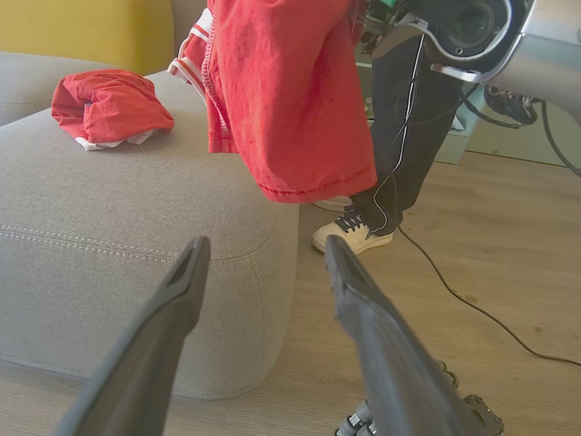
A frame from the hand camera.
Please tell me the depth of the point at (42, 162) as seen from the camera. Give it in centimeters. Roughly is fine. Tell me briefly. The camera sees the point at (42, 162) at a depth of 36 cm.
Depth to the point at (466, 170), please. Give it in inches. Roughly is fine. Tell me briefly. The point at (466, 170) sits 66 in from the camera.
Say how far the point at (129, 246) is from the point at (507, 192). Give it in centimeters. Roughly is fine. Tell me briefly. Between the point at (129, 246) and the point at (507, 192), the distance is 171 cm.
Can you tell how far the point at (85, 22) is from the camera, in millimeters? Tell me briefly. From the viewpoint of this photo, the point at (85, 22) is 992 mm away.
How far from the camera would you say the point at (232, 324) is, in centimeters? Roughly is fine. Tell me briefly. From the lens, the point at (232, 324) is about 33 cm away.
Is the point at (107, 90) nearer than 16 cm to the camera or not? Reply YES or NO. NO
